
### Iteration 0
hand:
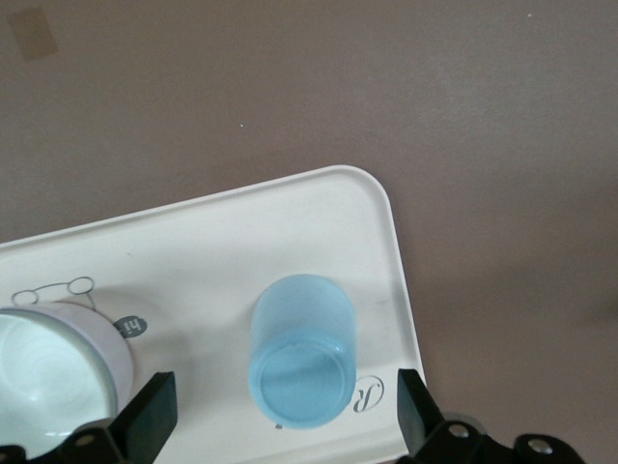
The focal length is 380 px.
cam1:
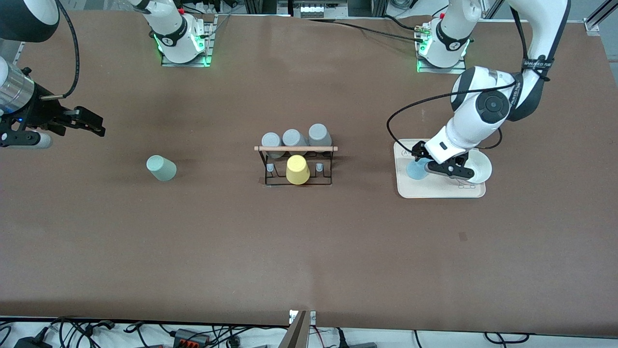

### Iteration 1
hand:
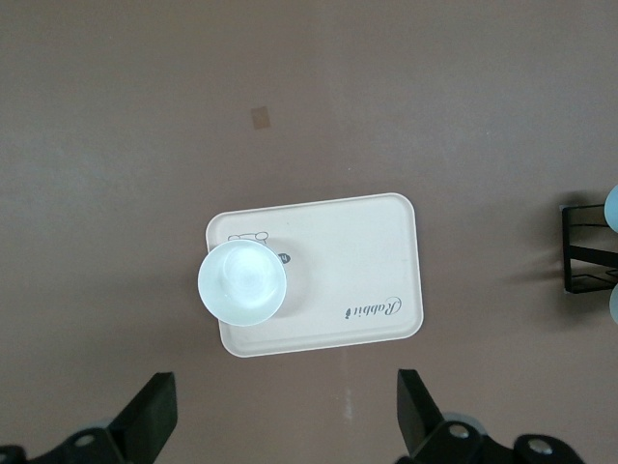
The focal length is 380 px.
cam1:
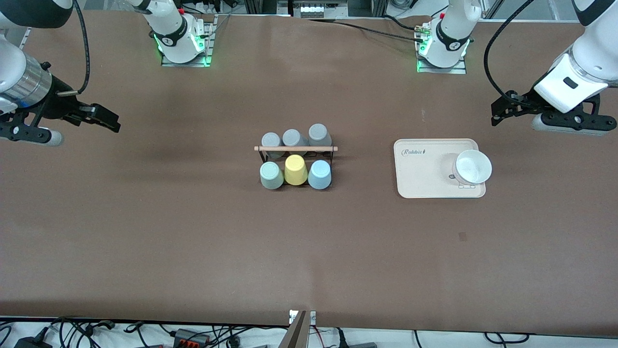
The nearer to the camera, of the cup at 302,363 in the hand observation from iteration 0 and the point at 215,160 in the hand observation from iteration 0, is the cup at 302,363 in the hand observation from iteration 0.
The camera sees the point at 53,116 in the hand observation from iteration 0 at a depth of 25 cm.
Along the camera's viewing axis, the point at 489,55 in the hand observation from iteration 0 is 25 cm out.
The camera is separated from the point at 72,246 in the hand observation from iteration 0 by 26 cm.
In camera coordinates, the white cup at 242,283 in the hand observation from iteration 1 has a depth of 54 cm.
